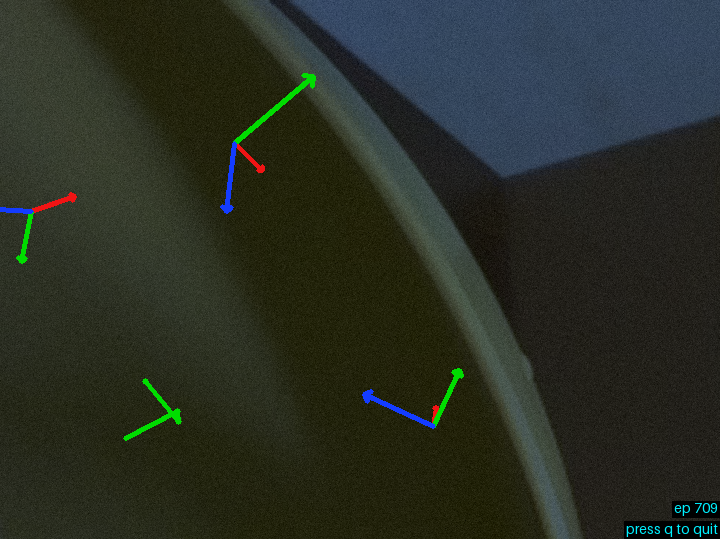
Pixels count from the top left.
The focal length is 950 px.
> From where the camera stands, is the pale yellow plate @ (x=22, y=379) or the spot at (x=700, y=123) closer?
the pale yellow plate @ (x=22, y=379)
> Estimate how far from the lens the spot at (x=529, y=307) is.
79.3 cm
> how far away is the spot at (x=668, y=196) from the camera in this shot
75.5 cm
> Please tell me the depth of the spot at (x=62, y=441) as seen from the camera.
15.0 cm
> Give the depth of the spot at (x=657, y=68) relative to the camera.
70.6 cm
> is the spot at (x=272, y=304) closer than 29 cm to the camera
yep
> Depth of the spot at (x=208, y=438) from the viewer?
13.9 cm
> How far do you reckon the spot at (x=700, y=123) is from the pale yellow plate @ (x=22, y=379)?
70.8 cm
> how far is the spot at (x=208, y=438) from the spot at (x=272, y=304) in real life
2.4 cm
